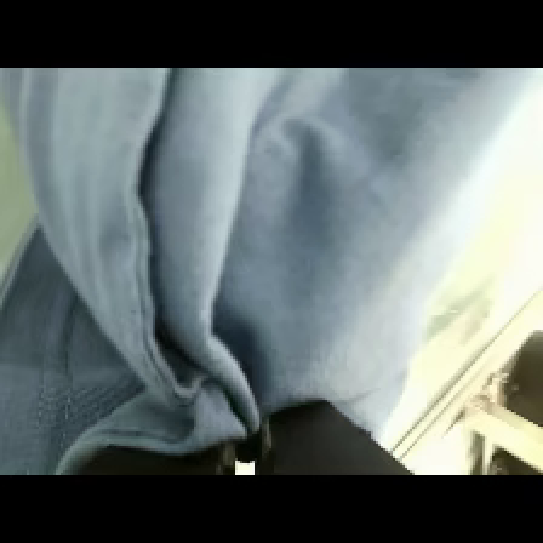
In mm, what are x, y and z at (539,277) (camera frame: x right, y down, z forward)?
(269, -3, 546)

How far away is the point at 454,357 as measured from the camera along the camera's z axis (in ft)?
1.40

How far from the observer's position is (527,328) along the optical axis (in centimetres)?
52.4

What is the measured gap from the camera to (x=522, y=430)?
1.523ft

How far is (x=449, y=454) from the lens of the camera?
0.45 meters

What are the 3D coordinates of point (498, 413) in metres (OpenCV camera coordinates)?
(0.201, 0.109, 0.477)

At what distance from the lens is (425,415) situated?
406 mm

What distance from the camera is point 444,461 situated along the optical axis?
0.45m

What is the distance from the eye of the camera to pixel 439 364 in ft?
1.35

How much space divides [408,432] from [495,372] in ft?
0.47

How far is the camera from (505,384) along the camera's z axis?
0.50 metres

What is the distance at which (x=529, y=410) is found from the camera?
484mm

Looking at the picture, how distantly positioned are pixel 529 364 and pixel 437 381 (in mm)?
141

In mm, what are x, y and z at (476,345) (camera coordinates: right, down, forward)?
(175, 51, 457)

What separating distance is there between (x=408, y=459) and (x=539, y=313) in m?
0.24
